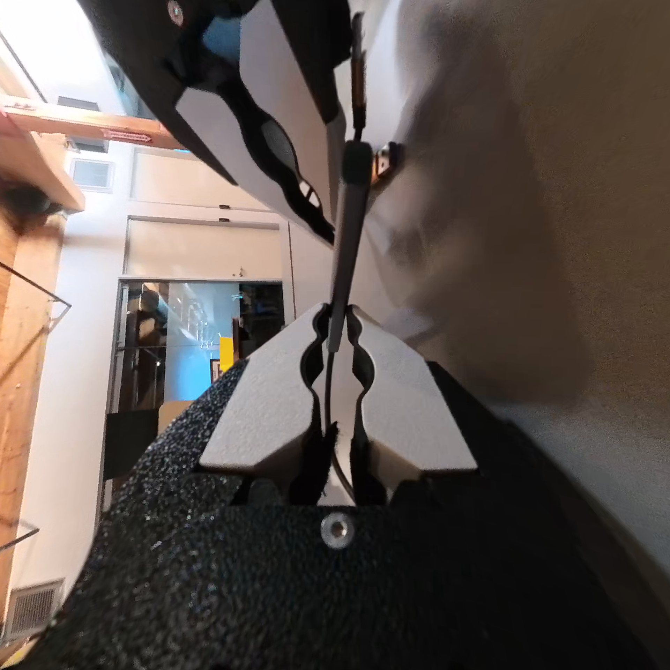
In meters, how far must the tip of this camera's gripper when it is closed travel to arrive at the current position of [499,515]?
0.11

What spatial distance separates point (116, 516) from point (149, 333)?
14.229 ft

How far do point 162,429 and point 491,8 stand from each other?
5.792 ft

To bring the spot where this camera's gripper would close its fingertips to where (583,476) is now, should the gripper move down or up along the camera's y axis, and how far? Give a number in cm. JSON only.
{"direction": "down", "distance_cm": 4.9}

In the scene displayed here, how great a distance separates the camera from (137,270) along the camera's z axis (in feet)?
12.50

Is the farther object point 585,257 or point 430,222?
point 430,222

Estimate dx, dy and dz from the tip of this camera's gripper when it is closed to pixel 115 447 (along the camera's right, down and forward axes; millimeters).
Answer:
(-1013, 533, 1144)

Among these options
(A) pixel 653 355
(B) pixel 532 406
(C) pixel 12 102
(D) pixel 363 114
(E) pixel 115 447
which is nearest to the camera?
(A) pixel 653 355

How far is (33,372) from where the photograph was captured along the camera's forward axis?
309.9 cm

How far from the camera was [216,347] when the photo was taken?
3.83 m

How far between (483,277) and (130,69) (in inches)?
6.79

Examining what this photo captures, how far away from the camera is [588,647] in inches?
1.51

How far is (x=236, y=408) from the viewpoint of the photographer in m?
0.08

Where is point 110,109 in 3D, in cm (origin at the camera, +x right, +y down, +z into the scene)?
(-311.7, -313.1, 389.5)

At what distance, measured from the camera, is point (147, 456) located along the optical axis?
0.07 metres

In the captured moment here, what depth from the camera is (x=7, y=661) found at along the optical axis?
225.2 cm

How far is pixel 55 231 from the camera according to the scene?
3.54 m

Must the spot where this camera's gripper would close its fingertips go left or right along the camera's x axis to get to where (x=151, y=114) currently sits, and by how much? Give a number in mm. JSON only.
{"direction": "left", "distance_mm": 2761}

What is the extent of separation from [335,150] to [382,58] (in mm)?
86

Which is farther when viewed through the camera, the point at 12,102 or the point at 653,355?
the point at 12,102

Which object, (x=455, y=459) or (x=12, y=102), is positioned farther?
(x=12, y=102)

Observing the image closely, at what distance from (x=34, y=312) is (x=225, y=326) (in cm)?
206.5

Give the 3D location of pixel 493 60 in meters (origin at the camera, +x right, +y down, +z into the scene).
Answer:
(0.050, -0.087, 0.089)

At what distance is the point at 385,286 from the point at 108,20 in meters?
0.16

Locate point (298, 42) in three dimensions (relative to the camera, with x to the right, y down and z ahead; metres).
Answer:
(-0.013, -0.105, 0.101)

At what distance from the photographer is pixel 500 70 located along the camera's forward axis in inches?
3.42

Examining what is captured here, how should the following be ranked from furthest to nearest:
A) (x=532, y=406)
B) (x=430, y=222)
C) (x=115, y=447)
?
(x=115, y=447) → (x=430, y=222) → (x=532, y=406)
